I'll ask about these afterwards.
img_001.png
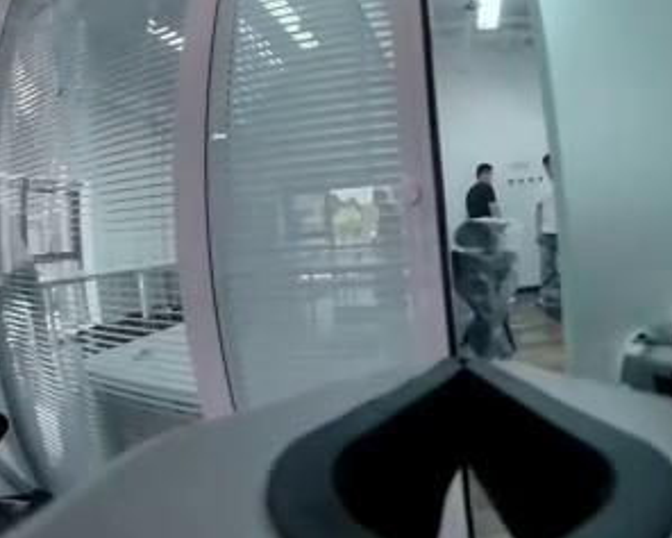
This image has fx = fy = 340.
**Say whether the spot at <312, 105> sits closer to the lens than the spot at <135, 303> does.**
Yep

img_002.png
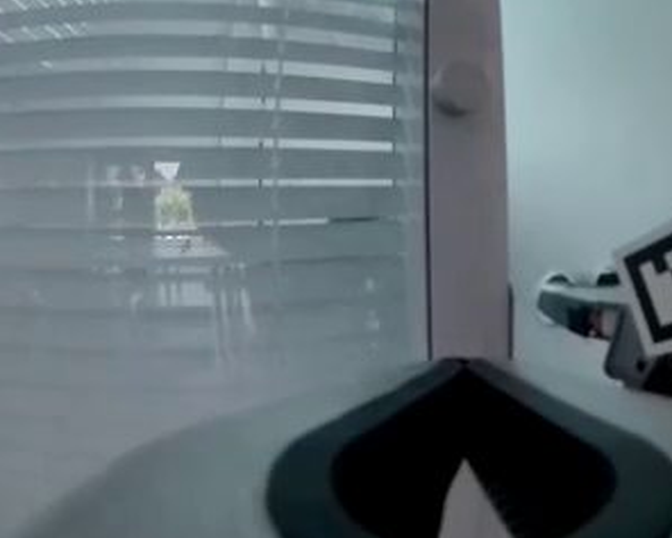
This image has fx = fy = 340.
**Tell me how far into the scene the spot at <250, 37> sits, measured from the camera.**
Around 15.6 cm

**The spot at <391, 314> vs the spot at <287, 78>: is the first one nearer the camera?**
Nope

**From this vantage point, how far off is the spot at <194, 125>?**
Around 16.3 cm

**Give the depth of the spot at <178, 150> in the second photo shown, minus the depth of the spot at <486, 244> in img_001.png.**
-129.9 cm

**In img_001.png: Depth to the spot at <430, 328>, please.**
Around 52.6 cm

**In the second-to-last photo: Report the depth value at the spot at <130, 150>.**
Around 72.9 cm

